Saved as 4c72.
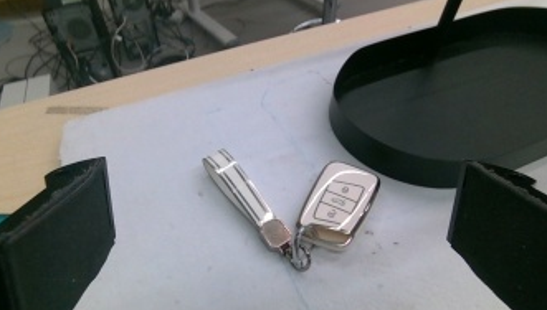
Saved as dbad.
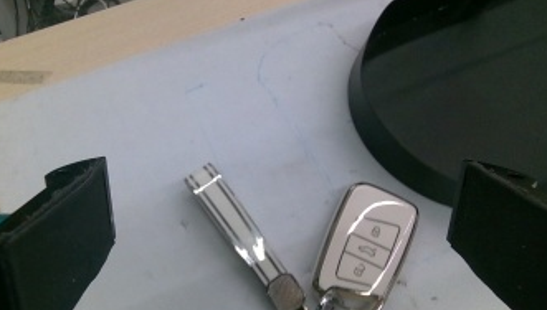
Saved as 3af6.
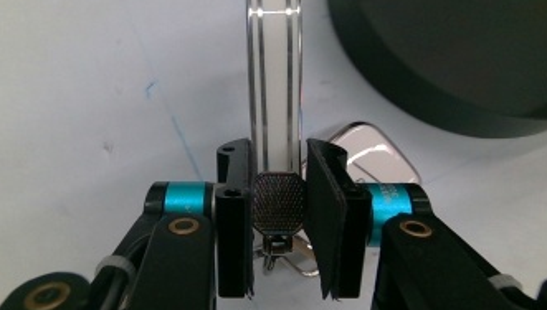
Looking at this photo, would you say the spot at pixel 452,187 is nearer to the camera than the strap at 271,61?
No.

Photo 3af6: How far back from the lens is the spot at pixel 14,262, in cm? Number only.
14.3

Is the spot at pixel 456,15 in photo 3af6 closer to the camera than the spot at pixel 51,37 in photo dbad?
Yes.

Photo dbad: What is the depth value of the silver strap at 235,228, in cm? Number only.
18.6

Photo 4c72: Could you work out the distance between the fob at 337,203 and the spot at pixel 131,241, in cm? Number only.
14.1

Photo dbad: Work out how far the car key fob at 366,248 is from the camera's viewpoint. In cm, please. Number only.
18.5

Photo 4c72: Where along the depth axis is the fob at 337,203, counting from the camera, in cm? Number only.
23.9

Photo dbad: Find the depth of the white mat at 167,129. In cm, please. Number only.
22.9

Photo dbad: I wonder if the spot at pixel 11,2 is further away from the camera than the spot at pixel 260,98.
Yes.

